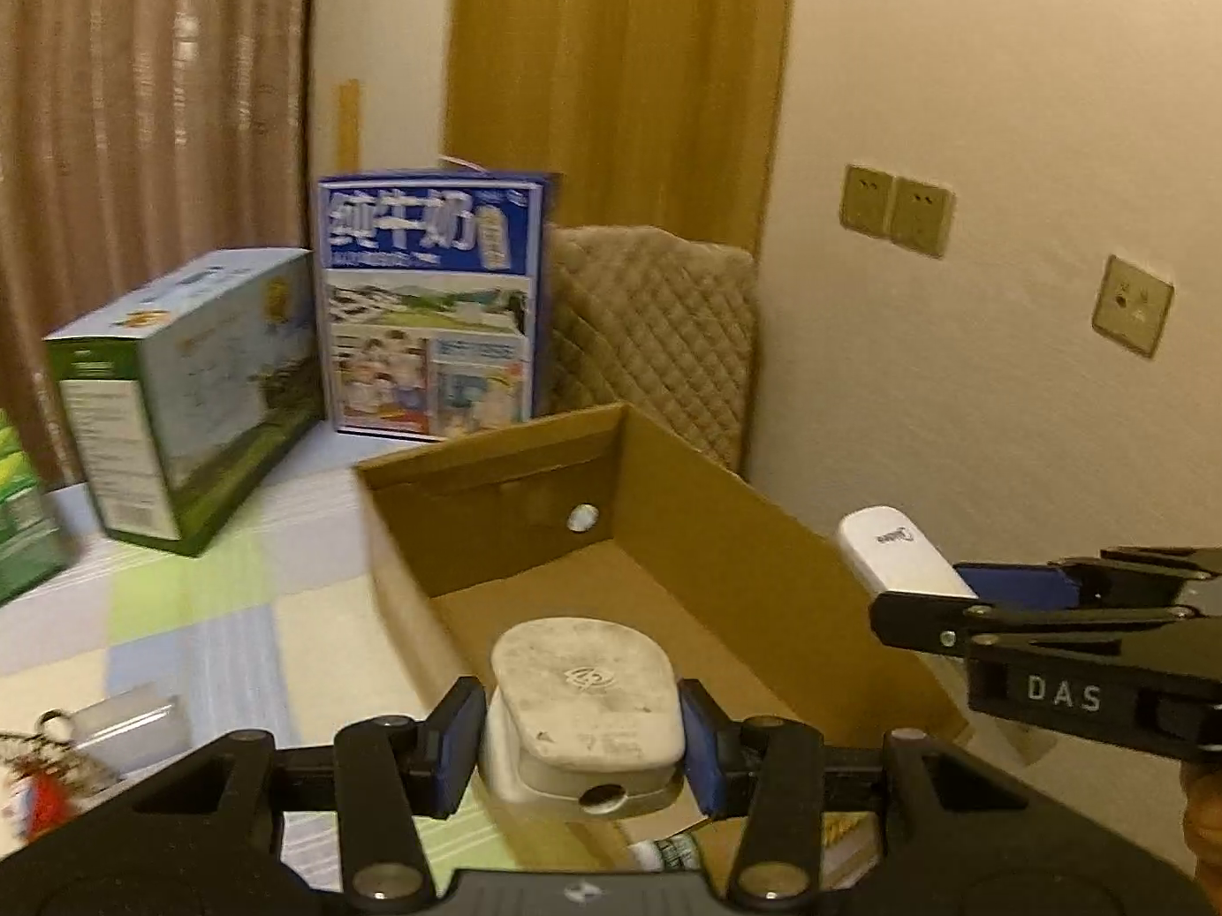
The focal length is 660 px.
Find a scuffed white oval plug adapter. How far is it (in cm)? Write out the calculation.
Pixel: (587, 700)
Opposite edges: (489, 711), (682, 725)
Size in the image = √((682 − 489)² + (725 − 711)²) = 194 px
True size ≈ 3.9 cm
Distance from the camera = focal length × true size ÷ size in the image = 660 × 3.9 ÷ 194 = 13.3 cm
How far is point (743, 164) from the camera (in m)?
0.80
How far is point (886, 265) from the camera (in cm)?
73.6
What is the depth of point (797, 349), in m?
0.91
